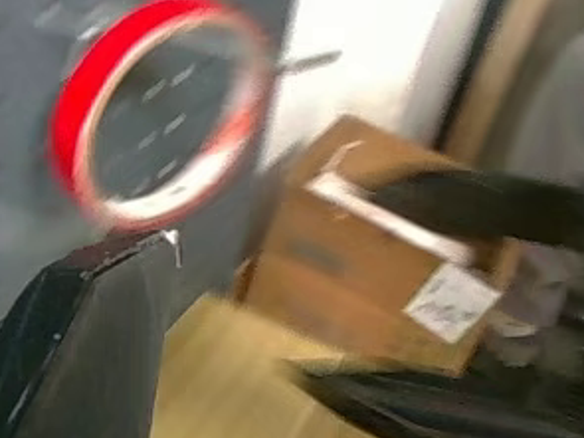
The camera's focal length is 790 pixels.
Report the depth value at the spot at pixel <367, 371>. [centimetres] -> Approx. 18.5 centimetres
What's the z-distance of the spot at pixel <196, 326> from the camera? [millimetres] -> Approx. 492 millimetres
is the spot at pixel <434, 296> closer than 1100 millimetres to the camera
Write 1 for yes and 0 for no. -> 1
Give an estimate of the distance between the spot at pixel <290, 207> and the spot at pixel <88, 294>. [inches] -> Approx. 30.1 inches
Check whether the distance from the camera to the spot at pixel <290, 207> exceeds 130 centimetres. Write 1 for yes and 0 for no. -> 0
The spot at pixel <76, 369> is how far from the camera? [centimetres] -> Approx. 7.6 centimetres
